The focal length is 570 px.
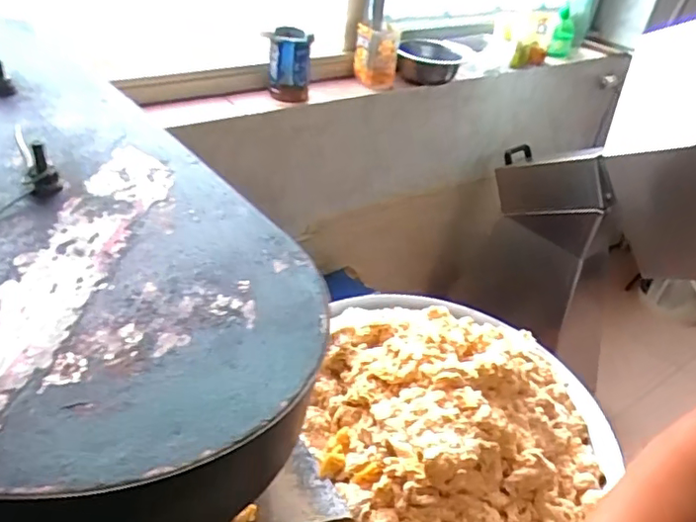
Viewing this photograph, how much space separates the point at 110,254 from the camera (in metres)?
0.397

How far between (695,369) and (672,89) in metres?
1.336

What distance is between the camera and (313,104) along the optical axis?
1.278 meters

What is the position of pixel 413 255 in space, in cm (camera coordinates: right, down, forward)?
(18.4, -1.5, 160.6)

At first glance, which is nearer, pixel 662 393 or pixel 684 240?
pixel 684 240

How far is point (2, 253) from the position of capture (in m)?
0.376

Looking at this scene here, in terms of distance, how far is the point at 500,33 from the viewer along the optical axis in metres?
1.443

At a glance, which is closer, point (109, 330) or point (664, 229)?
point (109, 330)

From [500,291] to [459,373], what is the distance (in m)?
1.258

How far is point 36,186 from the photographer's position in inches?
17.17

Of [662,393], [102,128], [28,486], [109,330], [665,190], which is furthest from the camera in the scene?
[662,393]

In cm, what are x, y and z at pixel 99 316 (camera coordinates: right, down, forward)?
(-14.9, 3.4, 34.4)

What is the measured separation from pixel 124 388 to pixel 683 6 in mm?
1866

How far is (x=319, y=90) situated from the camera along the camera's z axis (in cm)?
128.8

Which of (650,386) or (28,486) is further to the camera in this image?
(650,386)

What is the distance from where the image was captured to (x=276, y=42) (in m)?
1.183

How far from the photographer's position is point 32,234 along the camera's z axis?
0.401 m

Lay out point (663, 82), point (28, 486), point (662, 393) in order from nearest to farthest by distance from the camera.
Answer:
1. point (28, 486)
2. point (663, 82)
3. point (662, 393)

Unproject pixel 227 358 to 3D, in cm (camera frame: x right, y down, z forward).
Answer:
(-7.0, 5.7, 33.5)

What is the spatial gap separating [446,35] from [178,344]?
1.374 m

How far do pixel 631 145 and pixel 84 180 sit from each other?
102.6cm

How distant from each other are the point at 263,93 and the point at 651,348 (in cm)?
168.2

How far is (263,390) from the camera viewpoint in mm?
319
